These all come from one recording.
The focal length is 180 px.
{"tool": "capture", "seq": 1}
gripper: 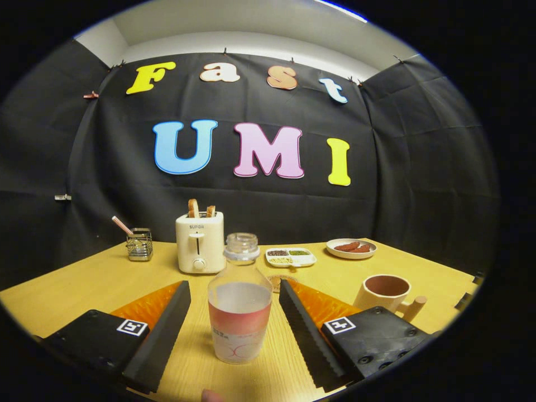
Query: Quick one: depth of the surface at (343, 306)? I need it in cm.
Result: 9.5
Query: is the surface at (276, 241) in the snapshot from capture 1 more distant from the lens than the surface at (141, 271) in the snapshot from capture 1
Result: Yes.
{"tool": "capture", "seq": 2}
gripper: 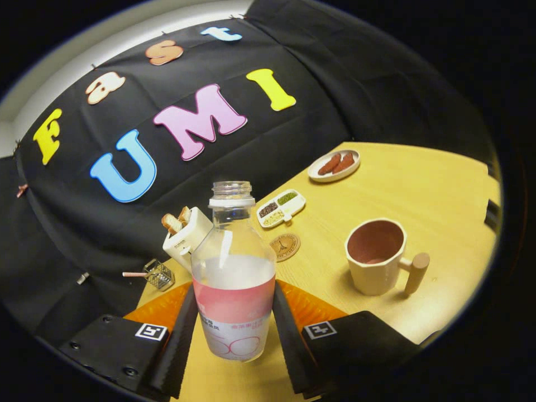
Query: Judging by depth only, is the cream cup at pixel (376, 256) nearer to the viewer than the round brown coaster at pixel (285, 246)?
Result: Yes.
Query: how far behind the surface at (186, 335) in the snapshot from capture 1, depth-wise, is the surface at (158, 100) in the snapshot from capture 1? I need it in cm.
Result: 50.6
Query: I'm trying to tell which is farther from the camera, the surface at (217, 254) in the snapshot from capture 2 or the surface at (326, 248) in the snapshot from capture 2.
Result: surface at (326, 248) in the snapshot from capture 2
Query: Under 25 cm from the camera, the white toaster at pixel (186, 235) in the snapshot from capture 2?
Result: No.
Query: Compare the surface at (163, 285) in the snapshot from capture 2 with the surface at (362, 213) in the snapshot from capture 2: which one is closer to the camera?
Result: surface at (362, 213) in the snapshot from capture 2
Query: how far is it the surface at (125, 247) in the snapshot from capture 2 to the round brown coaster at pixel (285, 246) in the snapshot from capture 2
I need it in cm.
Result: 74.2
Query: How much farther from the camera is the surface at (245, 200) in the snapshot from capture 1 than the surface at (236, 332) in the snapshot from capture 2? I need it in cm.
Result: 72.4
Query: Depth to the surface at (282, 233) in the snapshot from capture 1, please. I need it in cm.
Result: 87.8
